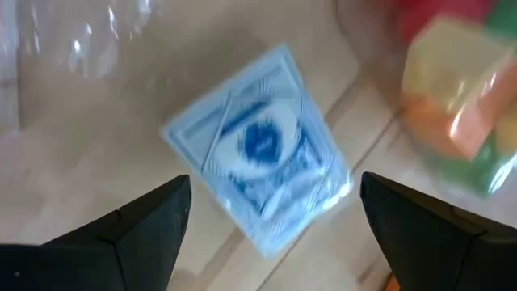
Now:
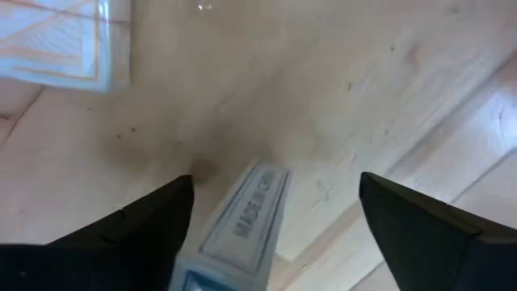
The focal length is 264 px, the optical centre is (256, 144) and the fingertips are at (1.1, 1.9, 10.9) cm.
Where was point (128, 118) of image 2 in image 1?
[20, 162]
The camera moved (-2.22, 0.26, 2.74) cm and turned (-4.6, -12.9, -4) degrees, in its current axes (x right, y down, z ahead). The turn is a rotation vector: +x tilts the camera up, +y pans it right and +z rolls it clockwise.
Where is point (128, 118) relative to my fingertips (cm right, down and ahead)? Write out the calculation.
Match in image 1: (20, 162)
Lens distortion: small, but the shift is too small to rely on once the turn is undone
Depth ≈ 11.0 cm
Right of the camera = (x - centre x) · depth / focal length = (128 - 256) · 11.0 / 264 = -5.3 cm
Down from the camera = (y - centre y) · depth / focal length = (118 - 144) · 11.0 / 264 = -1.1 cm
From the fingertips = (right, down, depth) - fingertips = (-5.3, -1.1, 11.0) - (1.1, 1.9, 10.9) = (-6.4, -3.0, 0.1) cm
Between the fingers? no
